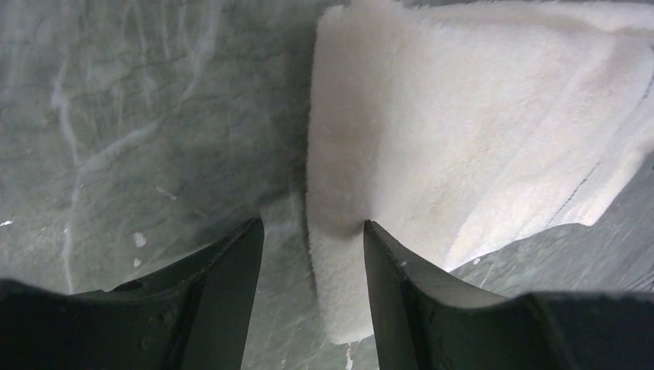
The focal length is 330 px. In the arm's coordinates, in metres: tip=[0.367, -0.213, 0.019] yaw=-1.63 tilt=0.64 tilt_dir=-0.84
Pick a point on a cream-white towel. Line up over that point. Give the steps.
Cream-white towel: pixel (482, 127)
Spot straight below the gripper: (299, 211)
Offset right in the picture ≈ 0.083 m
Offset up in the picture ≈ 0.039 m
Picture right, in the arm's axes = (cos(yaw), sin(yaw)) = (cos(-1.63), sin(-1.63)) = (-0.059, -0.998)
Picture up, in the arm's axes = (-sin(yaw), cos(yaw)) = (0.998, -0.059)
Move = offset right × picture right + offset up × picture up = 0.083 × (-0.059, -0.998) + 0.039 × (0.998, -0.059) = (0.034, -0.085) m
Goal = tip + move = (0.367, -0.213) + (0.034, -0.085) = (0.401, -0.298) m
Distance to move = √(0.034² + (-0.085)²) = 0.092 m
Lined up before moving (within 0.02 m)? 0.092 ≥ 0.02, so no
